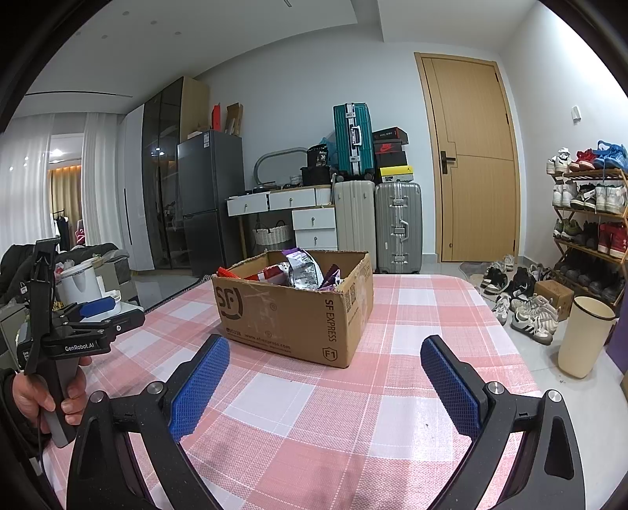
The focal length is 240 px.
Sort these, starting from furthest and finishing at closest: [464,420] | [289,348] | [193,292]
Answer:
1. [193,292]
2. [289,348]
3. [464,420]

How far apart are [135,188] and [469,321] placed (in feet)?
13.33

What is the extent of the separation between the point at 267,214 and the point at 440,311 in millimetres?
2238

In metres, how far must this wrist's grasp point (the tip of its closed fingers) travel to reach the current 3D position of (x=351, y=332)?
0.18

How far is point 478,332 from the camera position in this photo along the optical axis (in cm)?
32.9

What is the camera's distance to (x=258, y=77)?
7.335 ft

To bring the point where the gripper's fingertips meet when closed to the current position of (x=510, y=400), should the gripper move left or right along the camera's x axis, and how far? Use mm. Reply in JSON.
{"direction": "right", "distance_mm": 61}

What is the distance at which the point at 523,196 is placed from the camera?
1.99m

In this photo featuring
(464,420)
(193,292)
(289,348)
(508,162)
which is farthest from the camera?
(508,162)

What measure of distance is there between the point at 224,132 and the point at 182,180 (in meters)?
0.80

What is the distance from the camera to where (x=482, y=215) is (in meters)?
2.26

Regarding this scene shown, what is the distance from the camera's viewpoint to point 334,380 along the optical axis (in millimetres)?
278

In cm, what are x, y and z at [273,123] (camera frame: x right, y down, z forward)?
(-61.3, -173.2, 239.7)

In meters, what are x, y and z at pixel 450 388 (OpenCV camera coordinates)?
(0.049, 0.046, 0.077)

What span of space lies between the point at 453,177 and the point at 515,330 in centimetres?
180.2

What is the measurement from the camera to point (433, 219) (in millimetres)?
2376

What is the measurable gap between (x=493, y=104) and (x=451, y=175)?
1.17 metres

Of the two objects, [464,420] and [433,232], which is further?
[433,232]

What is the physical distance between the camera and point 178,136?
226.1 centimetres

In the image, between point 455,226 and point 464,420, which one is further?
point 455,226

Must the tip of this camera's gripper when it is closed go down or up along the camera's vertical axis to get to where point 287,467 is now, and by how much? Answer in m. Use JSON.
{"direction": "down", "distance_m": 0.139}

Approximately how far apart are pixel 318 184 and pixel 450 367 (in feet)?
7.28

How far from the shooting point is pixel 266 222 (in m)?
2.43

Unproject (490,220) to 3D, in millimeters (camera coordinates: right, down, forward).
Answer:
(1894, -579, 2252)

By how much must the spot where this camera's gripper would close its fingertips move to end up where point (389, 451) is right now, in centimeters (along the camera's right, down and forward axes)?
(5.7, 12.9, 4.0)

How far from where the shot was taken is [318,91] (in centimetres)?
217.4

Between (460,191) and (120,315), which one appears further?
(460,191)
